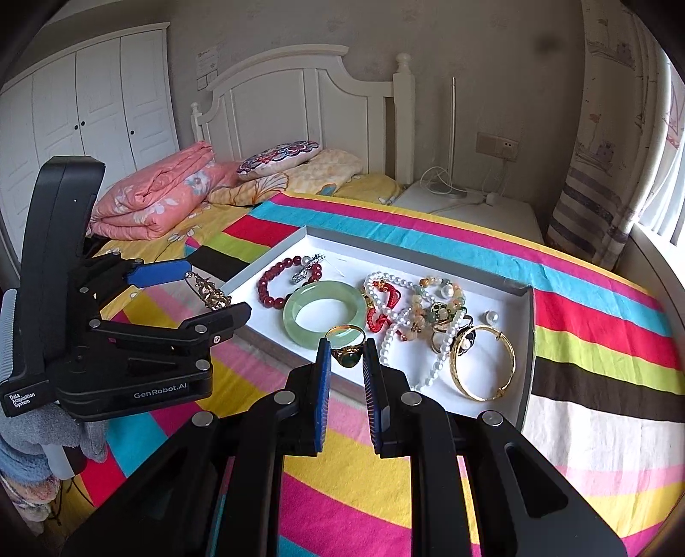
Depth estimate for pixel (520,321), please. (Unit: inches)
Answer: 8.5 in
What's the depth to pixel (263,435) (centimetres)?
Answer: 6.0 cm
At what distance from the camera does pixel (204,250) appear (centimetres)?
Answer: 38.5 cm
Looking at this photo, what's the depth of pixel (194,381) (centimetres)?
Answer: 9.8 cm
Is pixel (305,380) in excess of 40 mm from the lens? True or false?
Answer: true
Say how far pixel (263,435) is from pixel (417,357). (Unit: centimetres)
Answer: 17.5 cm
